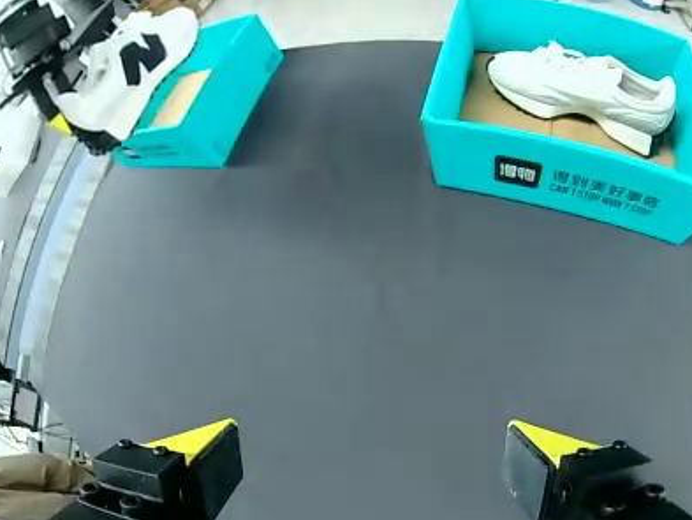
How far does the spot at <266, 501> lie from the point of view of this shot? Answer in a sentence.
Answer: The camera sees the spot at <266, 501> at a depth of 43.2 centimeters.
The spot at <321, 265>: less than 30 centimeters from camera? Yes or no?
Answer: no
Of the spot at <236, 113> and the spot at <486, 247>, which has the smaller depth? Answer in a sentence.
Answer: Between the spot at <236, 113> and the spot at <486, 247>, the one more in the foreground is the spot at <486, 247>.
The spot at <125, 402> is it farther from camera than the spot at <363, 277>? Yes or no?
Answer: yes
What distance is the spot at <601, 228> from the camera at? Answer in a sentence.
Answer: The distance from the camera to the spot at <601, 228> is 40.2 centimeters.
